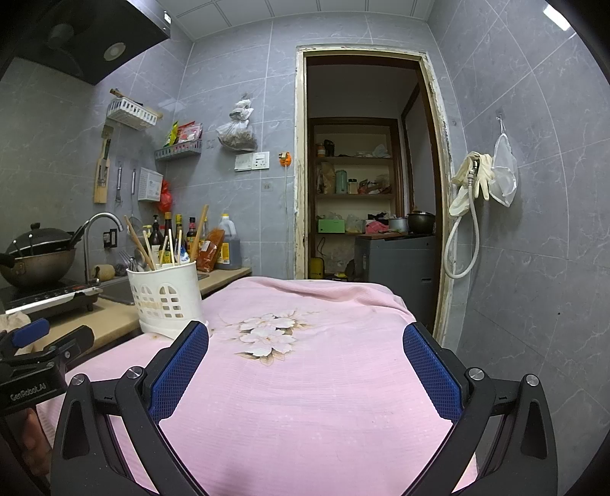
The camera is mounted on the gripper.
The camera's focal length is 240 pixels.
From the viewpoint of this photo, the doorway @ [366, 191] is 7 feet away.
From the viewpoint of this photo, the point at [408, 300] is 4 feet away.
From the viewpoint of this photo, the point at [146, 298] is 1 foot away.
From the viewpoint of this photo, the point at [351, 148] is 7 feet away.
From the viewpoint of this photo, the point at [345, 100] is 7 feet away.
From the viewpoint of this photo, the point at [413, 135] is 6 feet away.
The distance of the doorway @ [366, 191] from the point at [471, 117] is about 5 feet.
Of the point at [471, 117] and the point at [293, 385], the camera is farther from the point at [471, 117].
